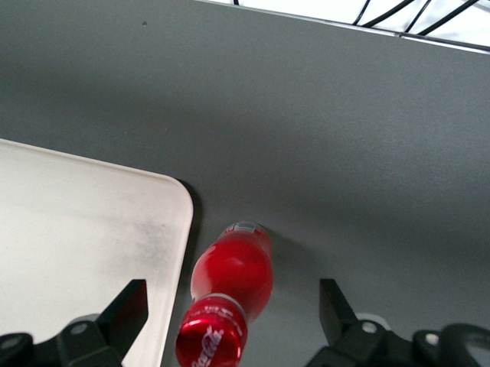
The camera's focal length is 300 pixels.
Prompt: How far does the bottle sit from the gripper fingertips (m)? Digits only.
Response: 0.005

